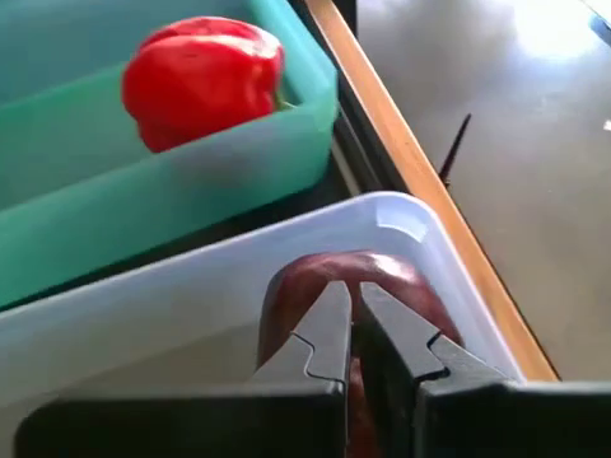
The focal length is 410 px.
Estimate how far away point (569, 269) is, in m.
1.111
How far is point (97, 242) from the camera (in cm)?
19.8
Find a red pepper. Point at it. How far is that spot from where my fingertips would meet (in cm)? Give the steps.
Where the fingertips would meet: pixel (361, 300), depth ≈ 10.9 cm
Red pepper: pixel (204, 70), depth ≈ 19.3 cm
Ahead = object depth - fingertip depth = 19.3 - 10.9 = 8.4 cm
Right of the fingertips ≈ -6.6 cm
Down from the fingertips ≈ -9.3 cm
Total distance = sqrt(ahead^2 + right^2 + down^2) = sqrt(8.4^2 + (-6.6)^2 + (-9.3)^2) = 14.2 cm
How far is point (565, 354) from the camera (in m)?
1.002
